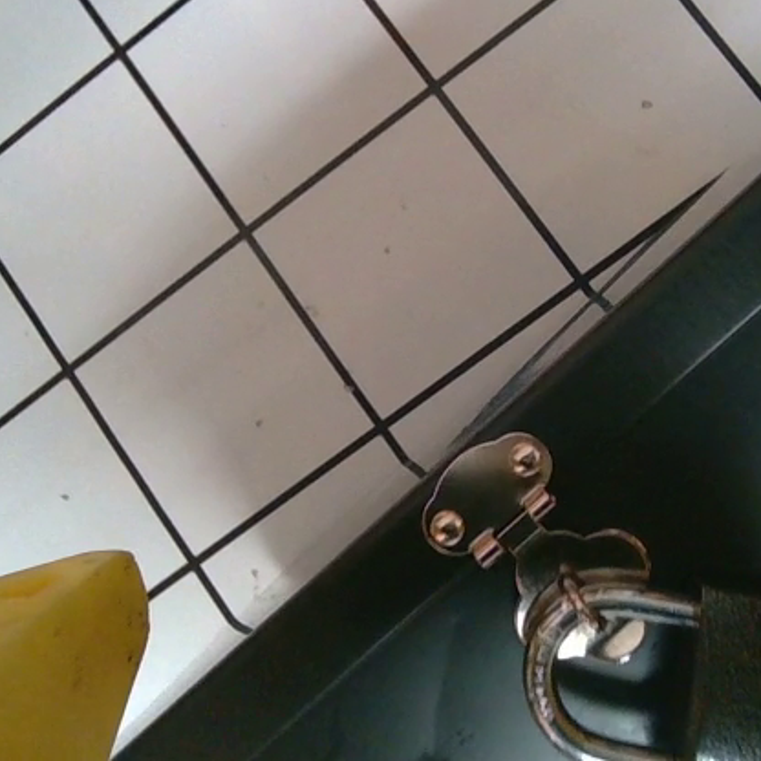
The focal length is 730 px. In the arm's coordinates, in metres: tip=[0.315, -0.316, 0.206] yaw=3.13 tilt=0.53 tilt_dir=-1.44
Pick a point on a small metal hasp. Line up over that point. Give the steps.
Small metal hasp: pixel (493, 500)
Spot straight below the gripper: (478, 550)
Offset right in the picture ~ 0.002 m
Offset up in the picture ~ 0.008 m
Picture right, in the arm's axes = (cos(yaw), sin(yaw)) = (cos(3.13), sin(3.13)) = (-1.000, 0.012)
Picture up, in the arm's axes = (-sin(yaw), cos(yaw)) = (-0.012, -1.000)
Move = offset right * picture right + offset up * picture up = 0.002 * (-1.000, 0.012) + 0.008 * (-0.012, -1.000) = (-0.002, -0.008) m
Target = tip + move = (0.315, -0.316) + (-0.002, -0.008) = (0.313, -0.324) m
Distance to move = sqrt((-0.002)**2 + (-0.008)**2) = 0.008 m
Lined up already (within 0.02 m)? 0.008 < 0.02, so yes
